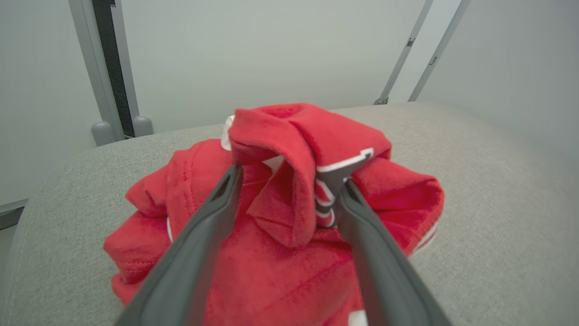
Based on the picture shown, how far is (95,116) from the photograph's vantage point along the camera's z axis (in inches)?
17.93

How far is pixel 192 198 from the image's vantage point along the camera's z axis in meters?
0.120

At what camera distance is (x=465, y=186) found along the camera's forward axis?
12.58 inches

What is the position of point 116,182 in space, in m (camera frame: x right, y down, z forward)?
(-0.177, 0.022, 0.224)

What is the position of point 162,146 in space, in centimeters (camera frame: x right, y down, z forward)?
(-16.3, -1.9, 28.6)

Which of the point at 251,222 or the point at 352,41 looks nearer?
the point at 251,222

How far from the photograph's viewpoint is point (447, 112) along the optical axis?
1.980ft

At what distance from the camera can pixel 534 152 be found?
0.520 meters

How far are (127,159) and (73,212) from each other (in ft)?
0.261

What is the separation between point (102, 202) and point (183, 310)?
0.695ft

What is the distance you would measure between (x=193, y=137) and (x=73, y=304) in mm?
220

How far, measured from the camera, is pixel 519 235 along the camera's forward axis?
267 millimetres

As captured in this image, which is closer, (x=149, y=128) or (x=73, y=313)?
(x=73, y=313)

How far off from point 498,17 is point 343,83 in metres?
0.572

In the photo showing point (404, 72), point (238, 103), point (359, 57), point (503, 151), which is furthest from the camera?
point (404, 72)

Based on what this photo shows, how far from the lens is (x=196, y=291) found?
0.061m

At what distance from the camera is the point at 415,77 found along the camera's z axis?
102.2 centimetres
